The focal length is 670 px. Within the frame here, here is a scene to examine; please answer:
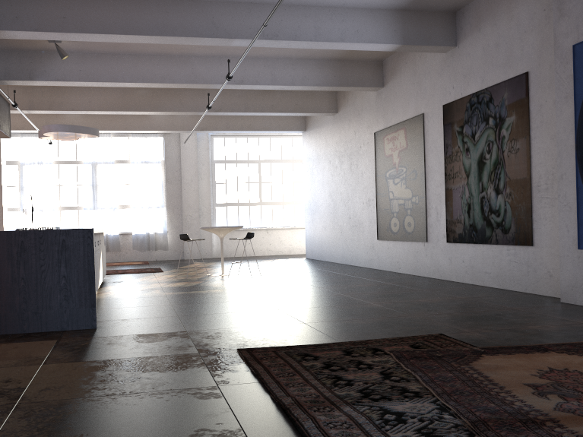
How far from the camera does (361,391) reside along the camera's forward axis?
3.64 meters

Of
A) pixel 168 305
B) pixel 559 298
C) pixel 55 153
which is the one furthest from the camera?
pixel 55 153

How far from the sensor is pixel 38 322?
248 inches

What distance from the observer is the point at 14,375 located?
14.5 feet

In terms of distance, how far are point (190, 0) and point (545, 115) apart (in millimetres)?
4770

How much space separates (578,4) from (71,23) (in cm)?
600

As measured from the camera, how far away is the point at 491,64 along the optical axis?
8995mm

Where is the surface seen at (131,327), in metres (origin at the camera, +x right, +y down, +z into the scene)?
(-1.53, 1.04, 6.44)

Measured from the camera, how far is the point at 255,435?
2.97m

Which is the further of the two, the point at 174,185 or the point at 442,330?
the point at 174,185

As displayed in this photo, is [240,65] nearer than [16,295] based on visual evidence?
No

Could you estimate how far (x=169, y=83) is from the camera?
1185cm

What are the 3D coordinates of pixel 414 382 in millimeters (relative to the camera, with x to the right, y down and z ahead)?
(696, 927, 3775)

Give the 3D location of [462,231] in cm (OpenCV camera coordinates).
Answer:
(251, 19, 986)

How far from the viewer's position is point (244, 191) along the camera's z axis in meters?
21.0

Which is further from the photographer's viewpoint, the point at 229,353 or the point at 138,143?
the point at 138,143

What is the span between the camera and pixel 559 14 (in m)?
7.21

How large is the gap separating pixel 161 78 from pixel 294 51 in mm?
2367

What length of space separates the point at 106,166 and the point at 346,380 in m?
17.1

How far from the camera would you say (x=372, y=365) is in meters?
4.29

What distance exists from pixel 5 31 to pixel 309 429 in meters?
7.41

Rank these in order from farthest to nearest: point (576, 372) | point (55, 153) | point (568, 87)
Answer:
1. point (55, 153)
2. point (568, 87)
3. point (576, 372)

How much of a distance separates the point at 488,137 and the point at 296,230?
12479 mm
